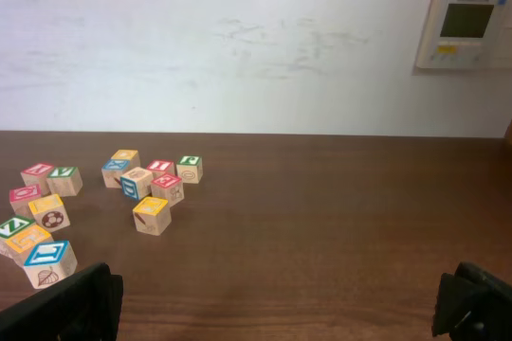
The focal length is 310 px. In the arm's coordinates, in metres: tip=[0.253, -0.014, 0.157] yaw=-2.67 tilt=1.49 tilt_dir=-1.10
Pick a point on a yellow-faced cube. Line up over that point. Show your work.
Yellow-faced cube: pixel (151, 211)
Where the gripper would land: below the picture
Offset right in the picture ≈ -0.126 m
Offset up in the picture ≈ 0.213 m
Picture right, in the arm's axes = (cos(yaw), sin(yaw)) = (cos(-2.67), sin(-2.67)) = (-0.891, -0.454)
Picture up, in the arm's axes = (-sin(yaw), cos(yaw)) = (0.454, -0.891)
Move = offset right * picture right + offset up * picture up = -0.126 * (-0.891, -0.454) + 0.213 * (0.454, -0.891) = (0.209, -0.133) m
Target = tip + move = (0.253, -0.014) + (0.209, -0.133) = (0.462, -0.147) m
Distance to move = sqrt(0.209^2 + (-0.133)^2) = 0.248 m
Lined up before moving (within 0.02 m)? 0.248 >= 0.02, so no
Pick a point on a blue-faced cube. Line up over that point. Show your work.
Blue-faced cube: pixel (50, 264)
Where the gripper would land: below the picture
Offset right in the picture ≈ -0.192 m
Offset up in the picture ≈ 0.133 m
Picture right, in the arm's axes = (cos(yaw), sin(yaw)) = (cos(-2.67), sin(-2.67)) = (-0.891, -0.454)
Picture up, in the arm's axes = (-sin(yaw), cos(yaw)) = (0.454, -0.891)
Move = offset right * picture right + offset up * picture up = -0.192 * (-0.891, -0.454) + 0.133 * (0.454, -0.891) = (0.231, -0.031) m
Target = tip + move = (0.253, -0.014) + (0.231, -0.031) = (0.484, -0.045) m
Distance to move = sqrt(0.231^2 + (-0.031)^2) = 0.233 m
Lined up before moving (within 0.02 m)? 0.233 >= 0.02, so no
